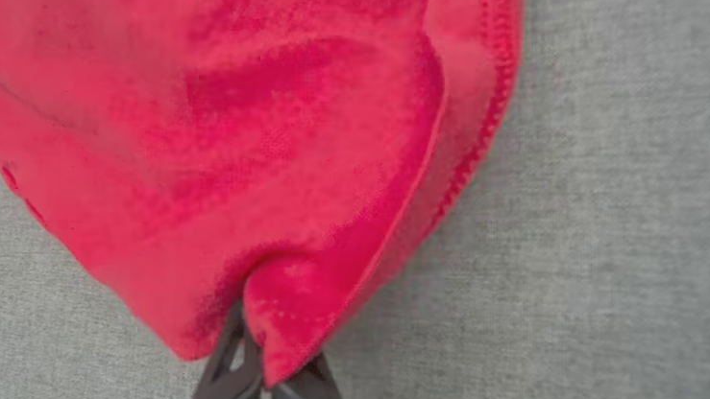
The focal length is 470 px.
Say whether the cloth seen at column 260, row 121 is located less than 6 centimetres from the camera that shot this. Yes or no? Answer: No
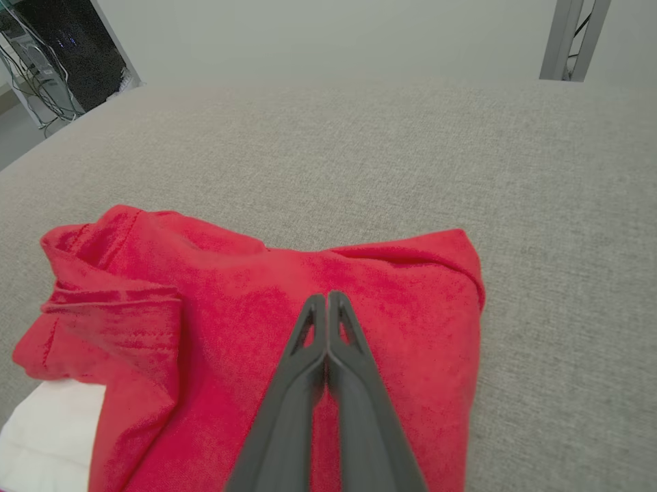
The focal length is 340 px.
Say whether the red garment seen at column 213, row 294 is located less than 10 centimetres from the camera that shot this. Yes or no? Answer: No
